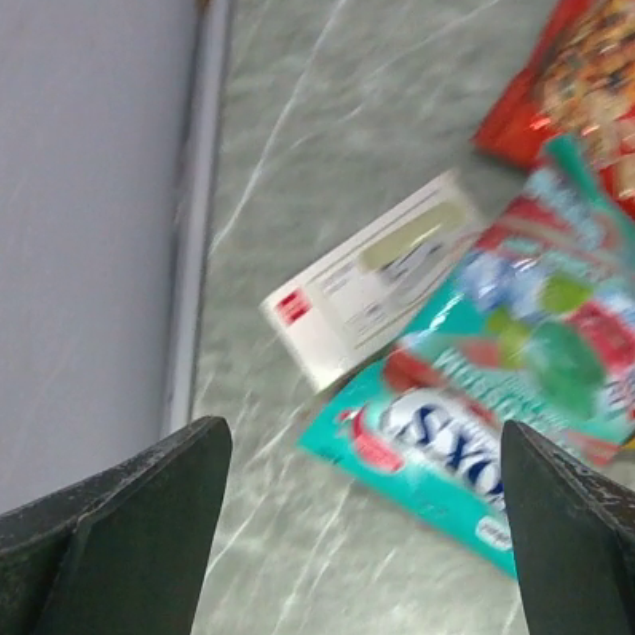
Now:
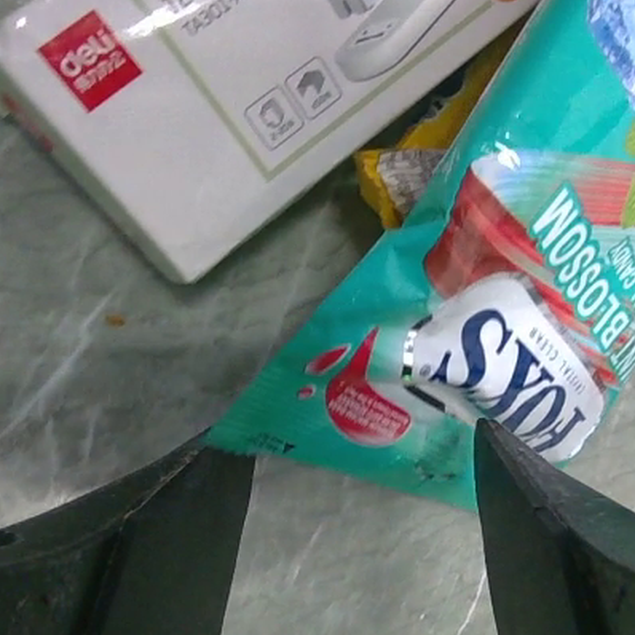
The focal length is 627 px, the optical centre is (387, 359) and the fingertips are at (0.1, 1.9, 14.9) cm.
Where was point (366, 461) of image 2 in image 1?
[382, 480]
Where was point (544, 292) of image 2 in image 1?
[466, 401]
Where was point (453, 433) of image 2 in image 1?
[429, 476]
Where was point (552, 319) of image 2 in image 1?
[477, 417]
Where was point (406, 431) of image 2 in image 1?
[400, 468]
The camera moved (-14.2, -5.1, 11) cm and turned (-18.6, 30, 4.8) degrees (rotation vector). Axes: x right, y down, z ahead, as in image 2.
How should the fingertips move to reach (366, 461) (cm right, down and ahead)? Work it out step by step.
Match in image 1: (382, 480)
Lens distortion: small
Without the rotation = (382, 480) rotated by (18.6, -30, -4.8) degrees = (21, 288)
Disparity in x = 21 − 366 = -345 px
Pixels from centre = 21 − 387 = -366 px
Depth = (focal length × move right − pixels from centre × move ahead) ÷ disparity = (627 × (-14.2) − (-366) × 11) ÷ (-345) = (-8903.4 − (-4026)) ÷ (-345) = -4877.4 ÷ (-345) = 14.1 cm
Right of the camera = (x − centre x) × depth ÷ focal length = (366 − 387) × 14.1 ÷ 627 = -0.5 cm
Down from the camera = (y − centre y) × depth ÷ focal length = (461 − 359) × 14.1 ÷ 627 = 2.3 cm
From the fingertips = (right, down, depth) − fingertips = (-0.5, 2.3, 14.1) − (0.1, 1.9, 14.9) = (-0.6, 0.4, -0.8) cm
Would the fingertips close on that exact spot? yes
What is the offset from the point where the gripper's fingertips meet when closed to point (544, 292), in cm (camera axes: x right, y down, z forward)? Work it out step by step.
Match in image 1: (466, 401)
Lens distortion: small
Without the rotation = (466, 401) rotated by (18.6, -30, -4.8) degrees = (111, 192)
Disparity in x = 111 − 544 = -433 px
Pixels from centre = 111 − 387 = -276 px
Depth = (focal length × move right − pixels from centre × move ahead) ÷ disparity = (627 × (-14.2) − (-276) × 11) ÷ (-433) = (-8903.4 − (-3036)) ÷ (-433) = -5867.4 ÷ (-433) = 13.6 cm
Right of the camera = (x − centre x) × depth ÷ focal length = (544 − 387) × 13.6 ÷ 627 = 3.4 cm
Down from the camera = (y − centre y) × depth ÷ focal length = (292 − 359) × 13.6 ÷ 627 = -1.5 cm
From the fingertips = (right, down, depth) − fingertips = (3.4, -1.5, 13.6) − (0.1, 1.9, 14.9) = (3.3, -3.4, -1.3) cm
Would the fingertips close on that exact spot? no
